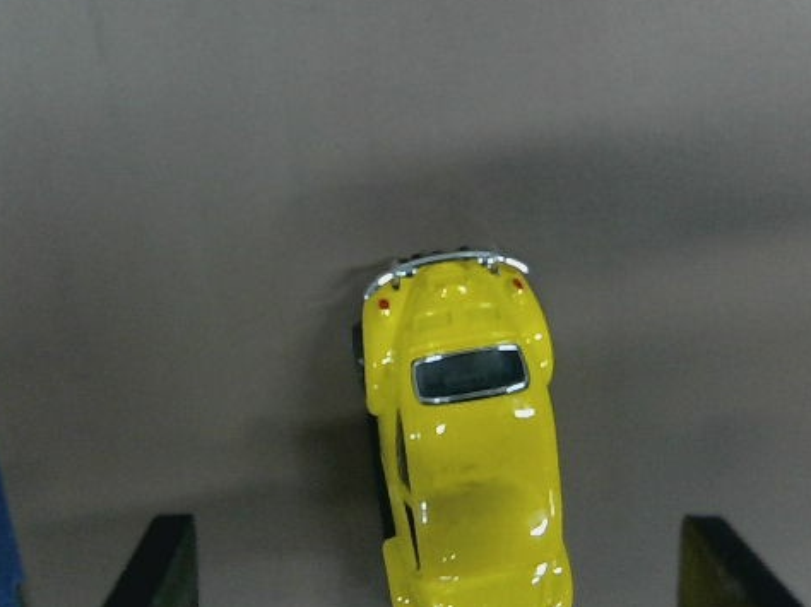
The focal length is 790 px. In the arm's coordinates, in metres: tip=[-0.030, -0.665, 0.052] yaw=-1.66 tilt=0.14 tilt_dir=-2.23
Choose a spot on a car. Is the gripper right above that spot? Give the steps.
Car: at (454, 337)
Where the gripper would land: (411, 482)
Offset right in the picture ≈ 0.011 m
Offset up in the picture ≈ 0.032 m
Picture right, in the arm's axes = (cos(yaw), sin(yaw)) = (cos(-1.66), sin(-1.66)) = (-0.089, -0.996)
Picture up, in the arm's axes = (-sin(yaw), cos(yaw)) = (0.996, -0.089)
Move = offset right × picture right + offset up × picture up = 0.011 × (-0.089, -0.996) + 0.032 × (0.996, -0.089) = (0.031, -0.014) m
Goal = tip + move = (-0.030, -0.665) + (0.031, -0.014) = (0.001, -0.679) m
Length of the move = √(0.031² + (-0.014)²) = 0.034 m
Lined up (within 0.02 m)? 0.034 ≥ 0.02, so no
